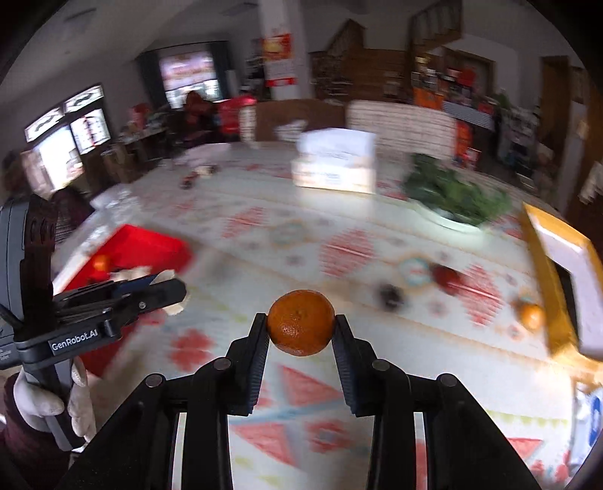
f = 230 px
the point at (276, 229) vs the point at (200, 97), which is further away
point at (200, 97)
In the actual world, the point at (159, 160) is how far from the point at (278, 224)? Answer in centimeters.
402.4
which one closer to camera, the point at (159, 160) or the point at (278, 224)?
point at (278, 224)
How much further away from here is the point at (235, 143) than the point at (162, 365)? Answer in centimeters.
59.9
